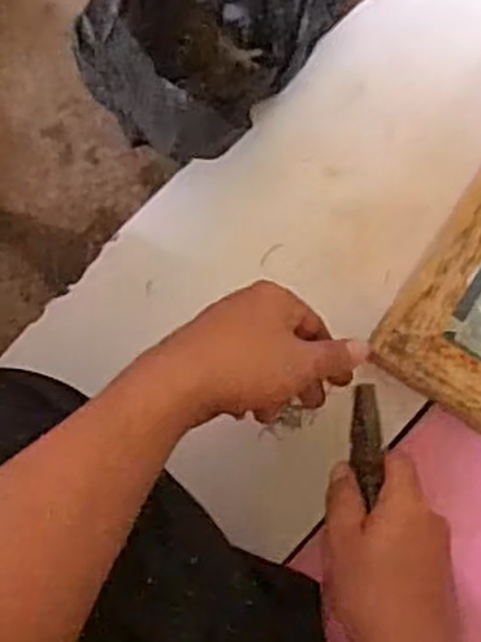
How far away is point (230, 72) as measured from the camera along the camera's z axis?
2.009ft

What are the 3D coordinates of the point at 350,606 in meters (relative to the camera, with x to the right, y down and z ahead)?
(0.064, 0.166, 0.502)

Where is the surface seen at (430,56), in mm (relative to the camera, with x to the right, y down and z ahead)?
(138, -192, 641)

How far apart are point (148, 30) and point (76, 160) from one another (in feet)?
0.441

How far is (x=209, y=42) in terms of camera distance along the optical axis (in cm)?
59.9

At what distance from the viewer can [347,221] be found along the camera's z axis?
2.064ft

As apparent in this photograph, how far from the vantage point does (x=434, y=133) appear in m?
0.637

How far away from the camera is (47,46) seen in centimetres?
67.1

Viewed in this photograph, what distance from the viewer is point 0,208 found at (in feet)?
2.166

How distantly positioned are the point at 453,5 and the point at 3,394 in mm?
426

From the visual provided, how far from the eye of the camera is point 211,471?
0.596 m

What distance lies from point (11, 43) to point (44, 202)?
12.6cm

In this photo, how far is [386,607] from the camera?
49.0cm

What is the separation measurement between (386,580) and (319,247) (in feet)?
0.793

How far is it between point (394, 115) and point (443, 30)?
7.3 centimetres

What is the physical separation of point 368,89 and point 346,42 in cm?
3.7

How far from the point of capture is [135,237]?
0.624 meters

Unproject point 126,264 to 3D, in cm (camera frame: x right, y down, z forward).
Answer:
(-8.1, -4.0, 62.4)
